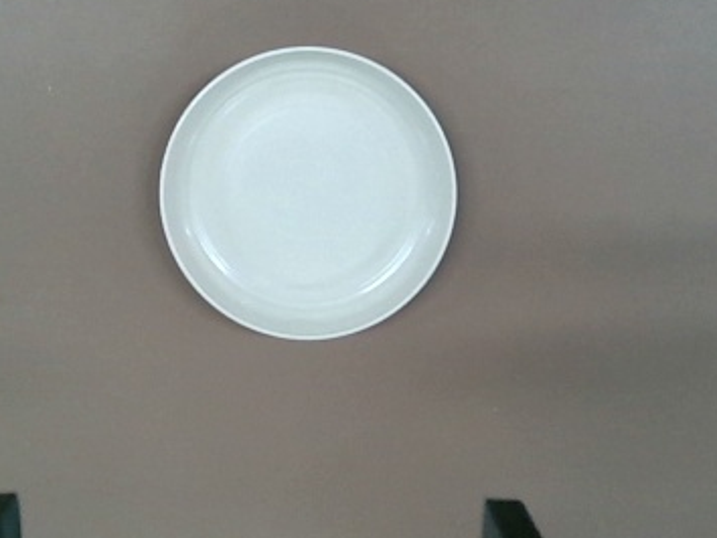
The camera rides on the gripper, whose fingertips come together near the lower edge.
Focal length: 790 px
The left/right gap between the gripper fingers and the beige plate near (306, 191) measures one centimetre to the right.
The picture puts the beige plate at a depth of fifty-four centimetres.
